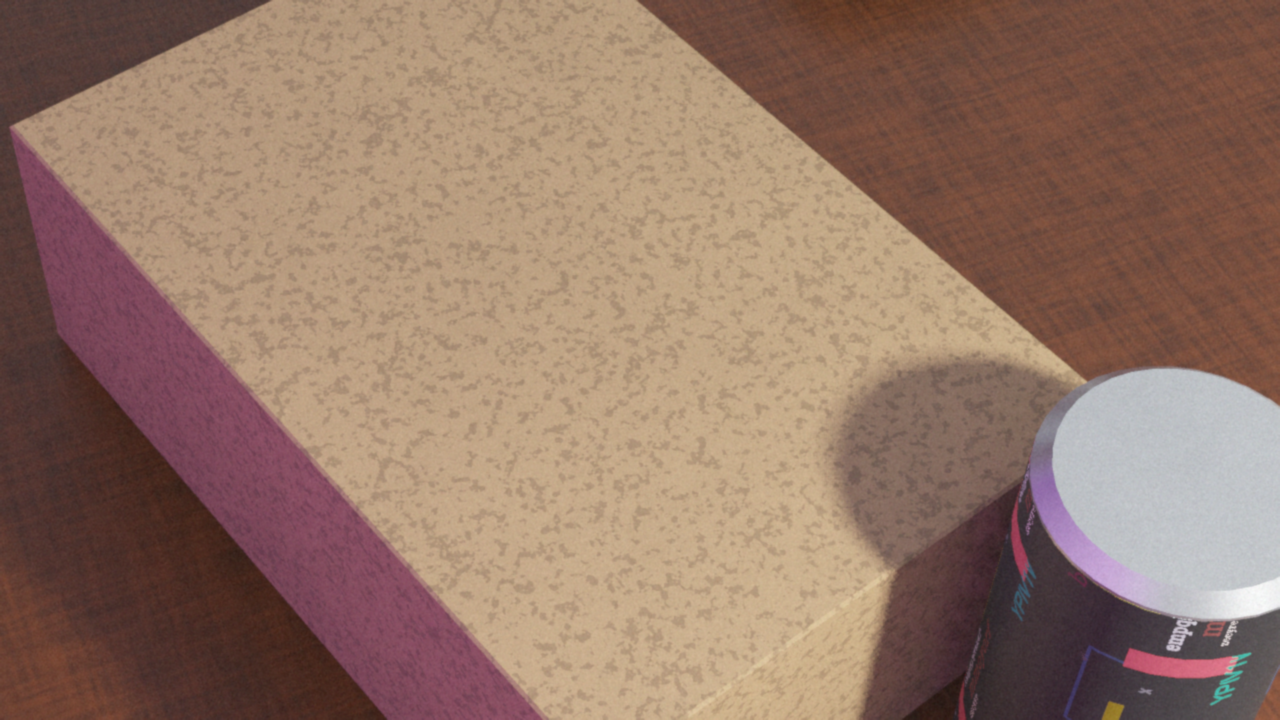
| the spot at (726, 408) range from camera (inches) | 21 |
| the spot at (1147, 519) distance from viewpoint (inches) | 19 |
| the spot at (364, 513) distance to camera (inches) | 20 |
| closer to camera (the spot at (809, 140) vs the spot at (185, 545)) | spot at (185, 545) |
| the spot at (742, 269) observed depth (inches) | 22 |
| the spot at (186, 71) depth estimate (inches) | 23 |
